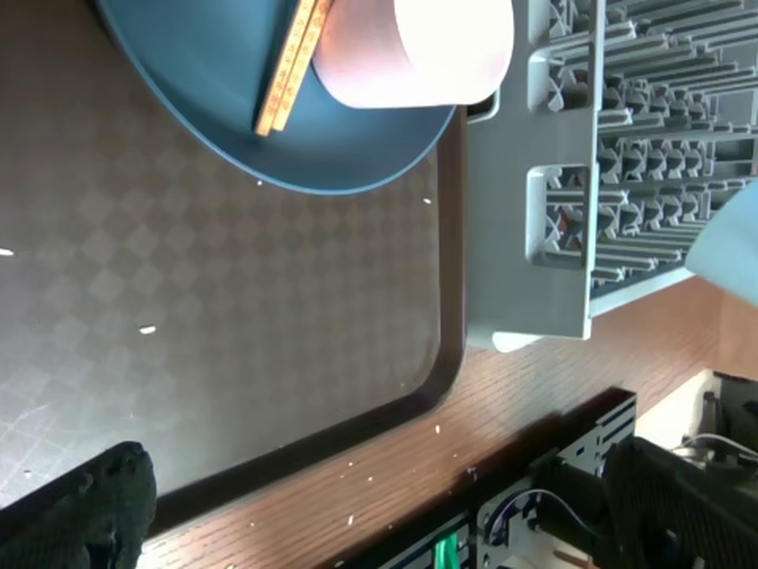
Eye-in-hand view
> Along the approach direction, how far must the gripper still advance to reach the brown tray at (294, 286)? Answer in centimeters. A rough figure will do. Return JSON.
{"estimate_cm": 19}
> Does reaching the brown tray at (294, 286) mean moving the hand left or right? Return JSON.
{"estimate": "left"}
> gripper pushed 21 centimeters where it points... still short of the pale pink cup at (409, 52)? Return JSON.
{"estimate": false}
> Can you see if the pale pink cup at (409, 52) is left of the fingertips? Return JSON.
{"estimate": false}
